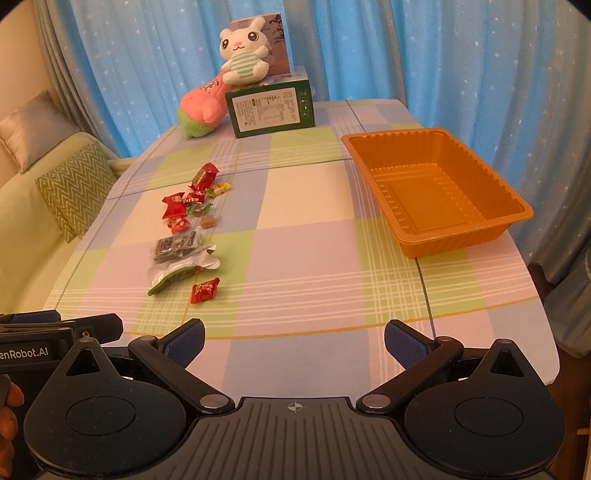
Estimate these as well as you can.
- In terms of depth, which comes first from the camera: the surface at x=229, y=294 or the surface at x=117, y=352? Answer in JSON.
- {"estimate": "surface at x=117, y=352"}
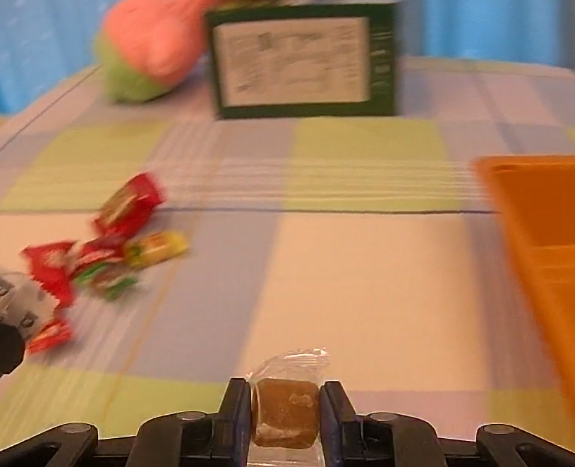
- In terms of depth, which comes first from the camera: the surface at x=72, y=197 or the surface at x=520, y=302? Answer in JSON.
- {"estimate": "surface at x=520, y=302"}
